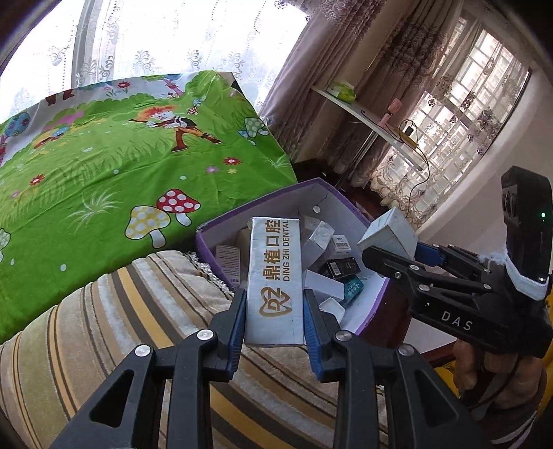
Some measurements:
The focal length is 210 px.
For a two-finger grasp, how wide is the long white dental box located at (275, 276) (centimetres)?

about 3cm

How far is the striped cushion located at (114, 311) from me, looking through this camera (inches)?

about 5in

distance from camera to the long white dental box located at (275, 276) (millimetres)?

about 117mm

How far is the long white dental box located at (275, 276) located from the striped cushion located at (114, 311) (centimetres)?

about 13cm

